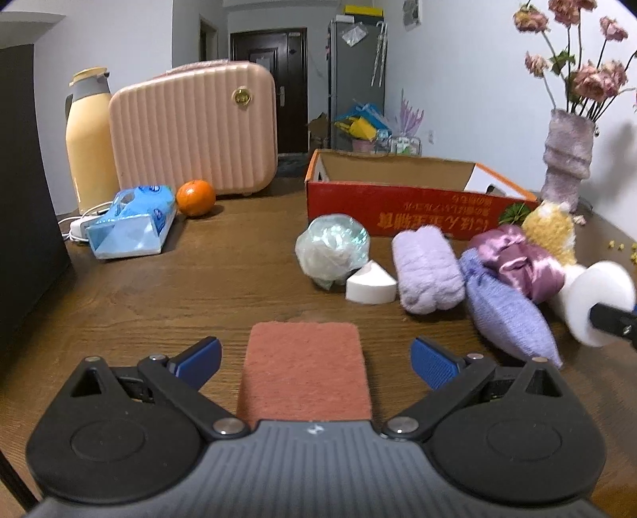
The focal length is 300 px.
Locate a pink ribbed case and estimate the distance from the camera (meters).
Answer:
(195, 130), 0.429 meters

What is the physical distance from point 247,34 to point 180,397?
510.3 centimetres

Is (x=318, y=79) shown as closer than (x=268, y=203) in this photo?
No

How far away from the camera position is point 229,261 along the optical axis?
1.076ft

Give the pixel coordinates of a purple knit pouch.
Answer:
(508, 309)

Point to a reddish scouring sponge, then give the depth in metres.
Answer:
(305, 375), 0.160 metres

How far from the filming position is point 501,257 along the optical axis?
0.723ft

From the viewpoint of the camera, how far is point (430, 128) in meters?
1.753

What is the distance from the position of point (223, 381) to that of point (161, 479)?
16.0 centimetres

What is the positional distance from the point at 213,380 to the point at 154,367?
0.116 m

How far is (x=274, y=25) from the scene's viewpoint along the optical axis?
3439 mm

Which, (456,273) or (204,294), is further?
(204,294)

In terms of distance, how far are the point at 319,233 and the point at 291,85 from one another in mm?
4741

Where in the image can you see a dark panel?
(24, 199)

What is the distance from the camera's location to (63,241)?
0.993 feet

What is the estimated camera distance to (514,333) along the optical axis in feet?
0.521

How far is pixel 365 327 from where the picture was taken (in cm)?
23.6

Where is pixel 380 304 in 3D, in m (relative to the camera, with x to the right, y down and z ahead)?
(0.056, 0.034, 0.260)

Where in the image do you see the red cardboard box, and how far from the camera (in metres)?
[402, 209], 0.351 metres

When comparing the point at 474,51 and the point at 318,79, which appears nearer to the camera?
the point at 474,51

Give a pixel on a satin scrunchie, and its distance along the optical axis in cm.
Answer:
(518,263), 20.0 cm

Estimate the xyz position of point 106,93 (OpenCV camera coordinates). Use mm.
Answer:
(-430, -353, 415)

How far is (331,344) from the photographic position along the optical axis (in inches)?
7.08
